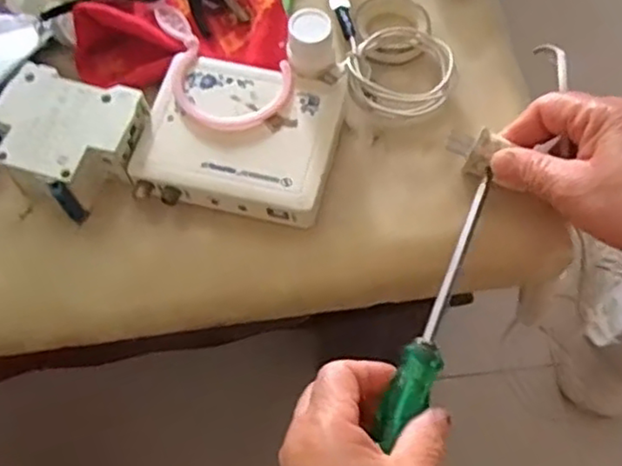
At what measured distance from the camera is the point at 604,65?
135.2cm

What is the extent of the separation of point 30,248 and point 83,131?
7.2cm

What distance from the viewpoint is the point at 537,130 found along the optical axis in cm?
36.6

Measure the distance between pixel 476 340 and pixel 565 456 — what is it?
17.0 cm

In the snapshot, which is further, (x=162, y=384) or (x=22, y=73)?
(x=162, y=384)

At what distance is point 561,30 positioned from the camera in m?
1.341

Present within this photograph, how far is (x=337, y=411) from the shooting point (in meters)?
0.310

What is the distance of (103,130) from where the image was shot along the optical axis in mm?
382

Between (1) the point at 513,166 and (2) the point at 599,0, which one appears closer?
(1) the point at 513,166

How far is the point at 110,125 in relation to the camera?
0.384 m

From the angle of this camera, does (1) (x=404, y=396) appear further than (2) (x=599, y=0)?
No

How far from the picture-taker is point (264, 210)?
382 mm

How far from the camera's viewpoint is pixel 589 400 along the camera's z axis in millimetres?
802

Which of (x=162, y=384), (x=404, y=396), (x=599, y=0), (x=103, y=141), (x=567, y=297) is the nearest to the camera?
(x=404, y=396)

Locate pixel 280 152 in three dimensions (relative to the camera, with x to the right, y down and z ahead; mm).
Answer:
(-17, -45, 382)

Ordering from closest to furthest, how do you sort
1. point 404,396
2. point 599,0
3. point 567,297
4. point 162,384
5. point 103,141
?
point 404,396 → point 103,141 → point 162,384 → point 567,297 → point 599,0

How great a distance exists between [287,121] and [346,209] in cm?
6.2

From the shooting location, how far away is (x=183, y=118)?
0.396 metres

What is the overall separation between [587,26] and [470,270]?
3.734 ft

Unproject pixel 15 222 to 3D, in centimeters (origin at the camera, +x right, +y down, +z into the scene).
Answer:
(-16.8, -0.6, 39.3)

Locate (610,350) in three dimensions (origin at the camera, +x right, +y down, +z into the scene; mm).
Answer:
(323, 127, 722)

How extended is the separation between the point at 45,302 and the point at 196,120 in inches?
5.23

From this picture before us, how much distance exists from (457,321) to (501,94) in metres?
0.455
